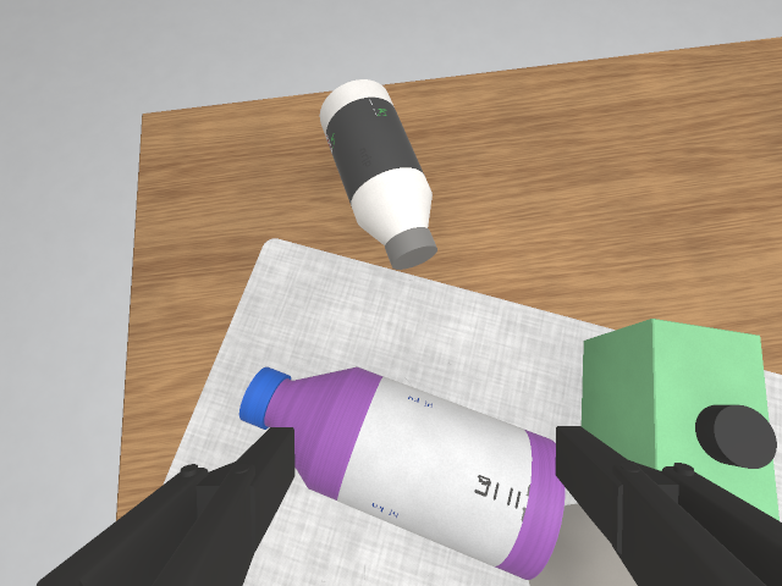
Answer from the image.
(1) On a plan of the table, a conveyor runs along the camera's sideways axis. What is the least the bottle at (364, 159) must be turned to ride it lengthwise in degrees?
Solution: 70
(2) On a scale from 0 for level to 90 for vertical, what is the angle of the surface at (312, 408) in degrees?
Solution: 34
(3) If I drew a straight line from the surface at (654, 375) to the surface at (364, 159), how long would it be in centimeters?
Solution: 19
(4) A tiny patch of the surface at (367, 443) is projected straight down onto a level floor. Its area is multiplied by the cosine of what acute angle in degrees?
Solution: 2
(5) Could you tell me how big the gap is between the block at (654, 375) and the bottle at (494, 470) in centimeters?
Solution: 3
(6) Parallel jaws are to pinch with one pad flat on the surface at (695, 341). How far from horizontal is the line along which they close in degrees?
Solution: 90
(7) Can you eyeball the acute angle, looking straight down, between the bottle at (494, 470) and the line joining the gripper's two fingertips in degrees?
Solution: 20
